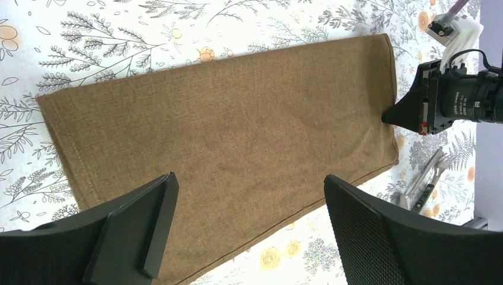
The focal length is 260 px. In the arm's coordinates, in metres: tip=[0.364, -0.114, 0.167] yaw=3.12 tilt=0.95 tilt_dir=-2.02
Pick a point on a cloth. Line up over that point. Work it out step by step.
Cloth: pixel (254, 123)
Where the gripper would land: (181, 157)
Gap right in the image ~ 0.092 m
Gap up in the image ~ 0.039 m
Image right, in the arm's axes = (cos(yaw), sin(yaw)) = (cos(3.12), sin(3.12)) = (-1.000, 0.022)
Image up, in the arm's axes = (-sin(yaw), cos(yaw)) = (-0.022, -1.000)
Move = gap right * image right + gap up * image up = 0.092 * (-1.000, 0.022) + 0.039 * (-0.022, -1.000) = (-0.093, -0.037) m
New position = tip + move = (0.364, -0.114) + (-0.093, -0.037) = (0.271, -0.151) m
Distance to move = sqrt((-0.093)**2 + (-0.037)**2) = 0.100 m
Lined up before moving (within 0.02 m)? 0.100 >= 0.02, so no
